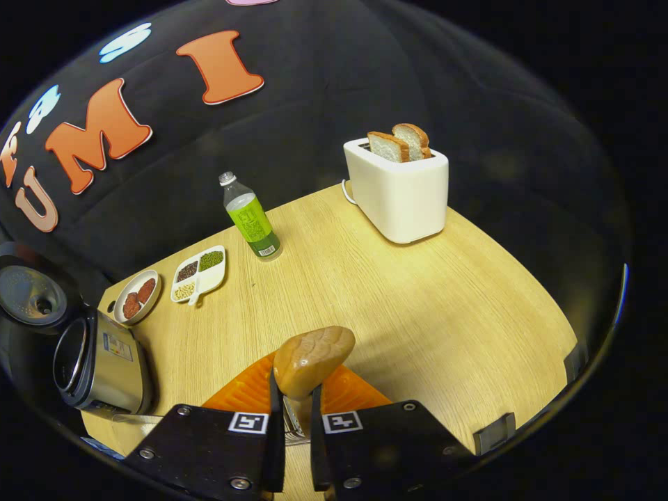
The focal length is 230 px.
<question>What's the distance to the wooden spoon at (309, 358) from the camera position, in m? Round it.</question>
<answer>0.09 metres</answer>
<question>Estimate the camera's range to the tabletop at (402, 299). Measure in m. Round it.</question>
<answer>0.30 metres</answer>
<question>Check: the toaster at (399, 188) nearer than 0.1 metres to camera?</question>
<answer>no</answer>
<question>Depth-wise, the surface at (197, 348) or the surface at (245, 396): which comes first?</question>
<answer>the surface at (245, 396)</answer>
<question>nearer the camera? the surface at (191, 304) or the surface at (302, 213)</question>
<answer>the surface at (191, 304)</answer>
